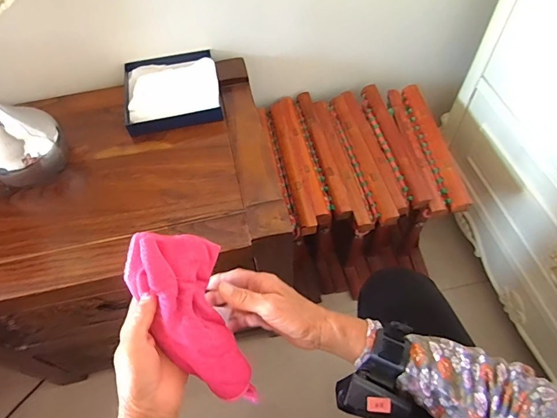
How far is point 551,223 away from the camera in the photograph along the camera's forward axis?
0.710m

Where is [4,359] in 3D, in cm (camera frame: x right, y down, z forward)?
(-49.5, 27.0, 69.8)

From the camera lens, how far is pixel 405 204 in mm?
701

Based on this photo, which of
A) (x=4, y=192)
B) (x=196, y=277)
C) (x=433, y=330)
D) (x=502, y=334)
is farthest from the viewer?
(x=502, y=334)

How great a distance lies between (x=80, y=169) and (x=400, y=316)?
54.6 centimetres

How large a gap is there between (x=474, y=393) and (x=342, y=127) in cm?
56.2

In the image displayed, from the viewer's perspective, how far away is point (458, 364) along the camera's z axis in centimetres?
38.3

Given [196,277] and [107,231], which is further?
[107,231]

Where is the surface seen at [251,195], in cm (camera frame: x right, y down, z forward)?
(-4.0, -2.0, 57.6)

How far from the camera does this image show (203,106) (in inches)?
26.16

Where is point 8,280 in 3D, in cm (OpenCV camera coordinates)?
(-35.9, 9.4, 51.2)

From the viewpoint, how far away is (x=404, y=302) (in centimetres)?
55.5

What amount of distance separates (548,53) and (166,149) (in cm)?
62.5

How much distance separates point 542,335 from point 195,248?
75.7 cm

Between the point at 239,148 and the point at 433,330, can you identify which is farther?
the point at 239,148

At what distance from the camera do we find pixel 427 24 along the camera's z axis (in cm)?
86.4

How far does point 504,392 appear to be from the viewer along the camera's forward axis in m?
0.363

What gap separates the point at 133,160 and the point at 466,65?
2.340ft

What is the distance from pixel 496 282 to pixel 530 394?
2.043 feet

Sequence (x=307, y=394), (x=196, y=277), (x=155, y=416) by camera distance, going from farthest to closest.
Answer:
(x=307, y=394)
(x=196, y=277)
(x=155, y=416)

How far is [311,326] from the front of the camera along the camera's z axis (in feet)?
1.289

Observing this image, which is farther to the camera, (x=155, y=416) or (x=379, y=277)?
(x=379, y=277)

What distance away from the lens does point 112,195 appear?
58.9cm
